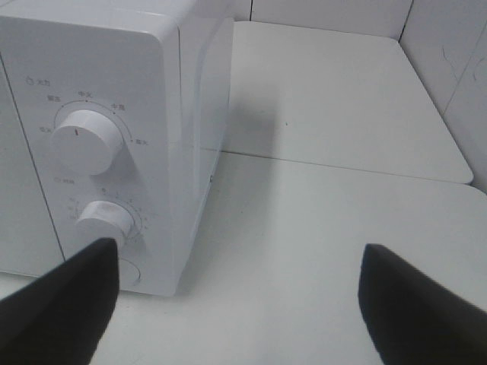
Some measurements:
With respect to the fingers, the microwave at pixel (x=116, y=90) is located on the left.
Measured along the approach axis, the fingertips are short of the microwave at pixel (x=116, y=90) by 118 mm.
